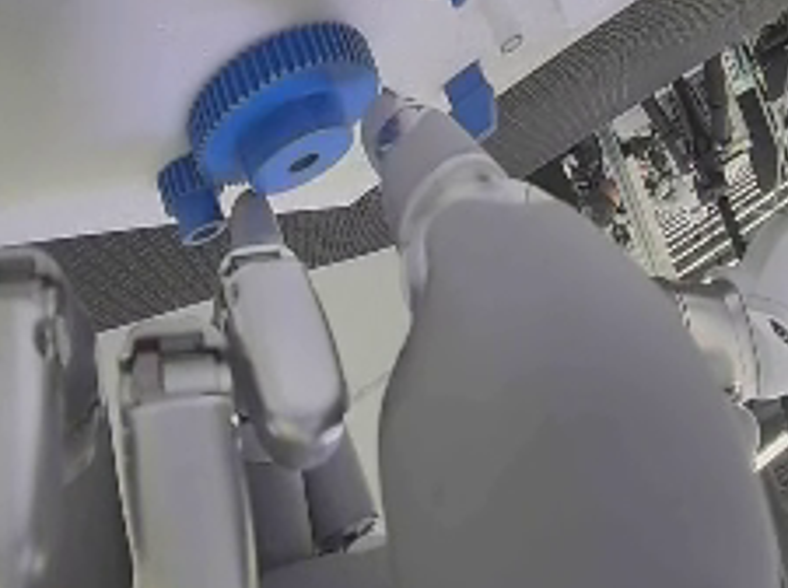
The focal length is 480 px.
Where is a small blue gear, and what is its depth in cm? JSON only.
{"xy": [285, 110], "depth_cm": 12.3}
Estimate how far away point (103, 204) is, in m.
0.14
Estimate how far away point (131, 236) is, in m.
0.19
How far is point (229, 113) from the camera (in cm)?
11.6
